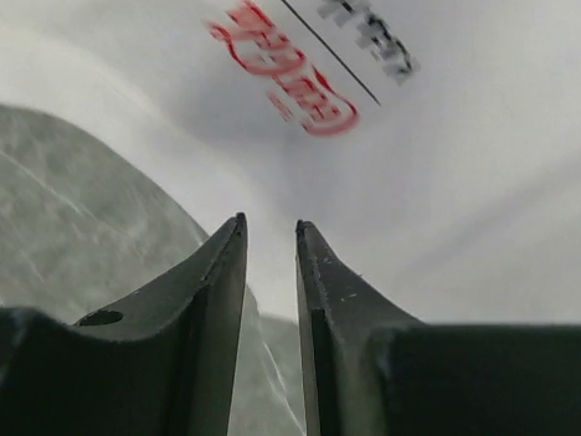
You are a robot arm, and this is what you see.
If the end effector travels 2.6 in straight along where it's pointed, does it stop short of the white cloth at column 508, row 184?
=> No.
Compared with the jaws, is the white cloth on the left or the right?
=> right
